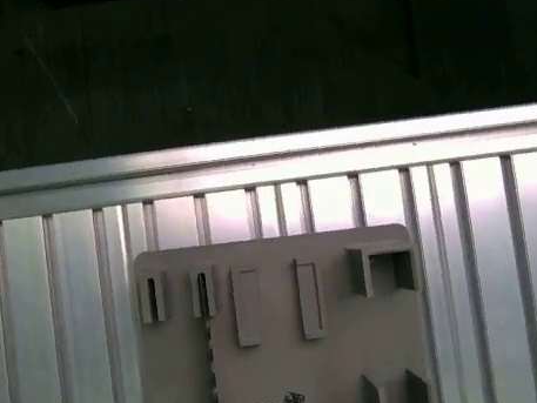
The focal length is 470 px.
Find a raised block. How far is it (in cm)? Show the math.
Location: (246, 306)
Edge pixels: (243, 267), (251, 346)
Span in the image = √((251 − 243)² + (346 − 267)²) = 79 px
Real span ≈ 5.7 cm
Depth = focal length × real span / span in the image = 470 × 5.7 / 79 = 33.9 cm
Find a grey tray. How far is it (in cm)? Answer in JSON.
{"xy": [337, 371], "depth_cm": 34.5}
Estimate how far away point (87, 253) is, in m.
0.358
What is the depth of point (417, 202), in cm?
35.7
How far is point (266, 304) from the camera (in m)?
0.347
